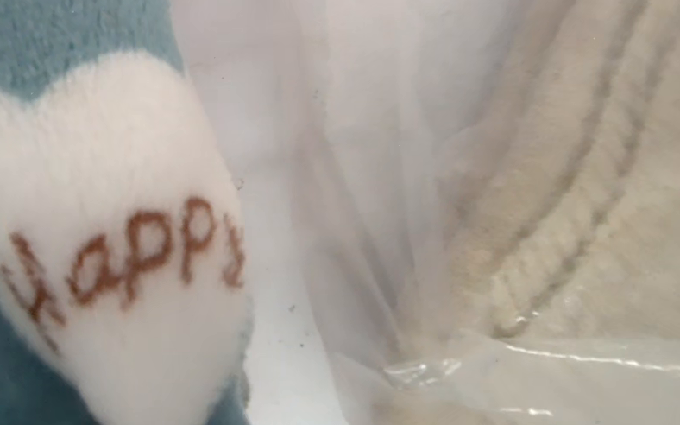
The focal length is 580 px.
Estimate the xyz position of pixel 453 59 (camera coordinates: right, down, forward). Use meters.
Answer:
(0.044, -0.060, 0.259)

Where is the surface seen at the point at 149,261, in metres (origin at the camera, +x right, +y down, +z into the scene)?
(-0.027, 0.007, 0.081)

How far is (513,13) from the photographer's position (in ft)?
0.855

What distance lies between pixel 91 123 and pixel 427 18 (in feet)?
0.659

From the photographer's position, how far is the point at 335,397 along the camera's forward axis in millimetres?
256

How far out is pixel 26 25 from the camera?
0.080 meters

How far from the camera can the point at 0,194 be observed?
0.079 metres

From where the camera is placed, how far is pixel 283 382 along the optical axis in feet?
0.834

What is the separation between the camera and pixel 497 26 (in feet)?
0.854

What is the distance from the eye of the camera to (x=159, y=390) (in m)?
0.083

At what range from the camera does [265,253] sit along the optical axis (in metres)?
0.252

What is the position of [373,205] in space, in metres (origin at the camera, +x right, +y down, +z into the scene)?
(0.011, -0.004, 0.256)

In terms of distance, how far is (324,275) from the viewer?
0.836 feet
